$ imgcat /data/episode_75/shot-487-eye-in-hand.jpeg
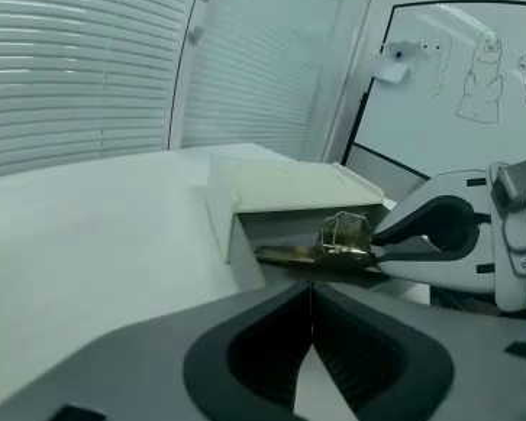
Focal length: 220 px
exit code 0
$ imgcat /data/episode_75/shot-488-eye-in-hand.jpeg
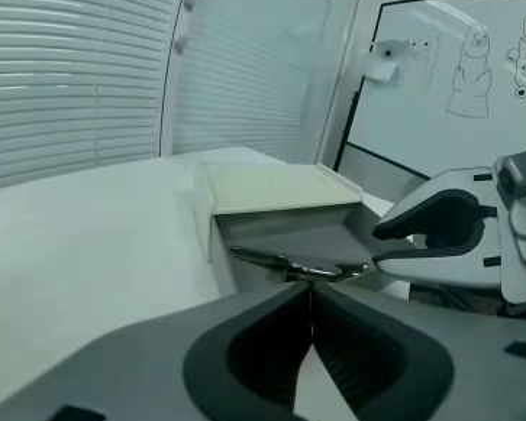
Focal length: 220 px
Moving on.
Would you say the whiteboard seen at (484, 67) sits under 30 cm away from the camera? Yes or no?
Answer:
No.
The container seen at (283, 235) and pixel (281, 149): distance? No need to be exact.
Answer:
81 cm.
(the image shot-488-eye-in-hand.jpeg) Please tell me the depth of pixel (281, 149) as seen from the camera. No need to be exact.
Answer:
105 cm.
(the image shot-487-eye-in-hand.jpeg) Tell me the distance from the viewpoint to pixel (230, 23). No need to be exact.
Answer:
48 cm.
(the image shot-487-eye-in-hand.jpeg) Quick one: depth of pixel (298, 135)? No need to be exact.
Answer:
104 cm.
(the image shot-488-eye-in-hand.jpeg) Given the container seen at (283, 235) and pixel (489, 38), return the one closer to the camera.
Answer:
The container seen at (283, 235).
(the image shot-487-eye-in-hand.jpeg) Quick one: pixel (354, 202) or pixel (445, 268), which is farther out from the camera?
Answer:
Pixel (354, 202).
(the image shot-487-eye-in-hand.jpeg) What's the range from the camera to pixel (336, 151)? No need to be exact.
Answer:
140 cm.
